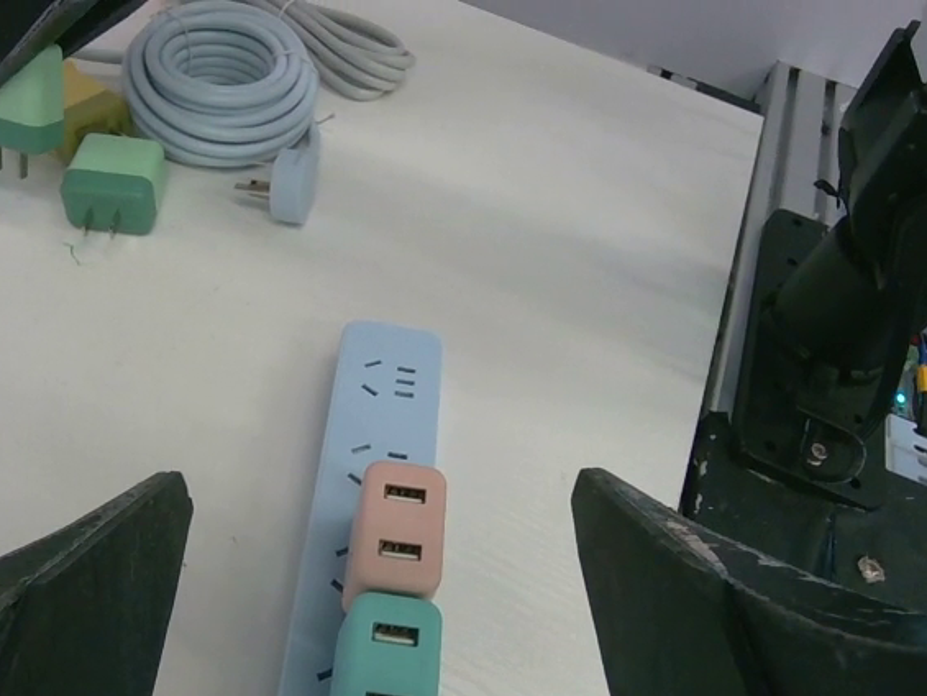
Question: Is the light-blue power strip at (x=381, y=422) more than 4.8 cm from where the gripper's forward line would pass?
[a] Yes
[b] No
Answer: a

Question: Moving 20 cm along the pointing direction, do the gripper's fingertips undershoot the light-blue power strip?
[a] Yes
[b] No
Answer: b

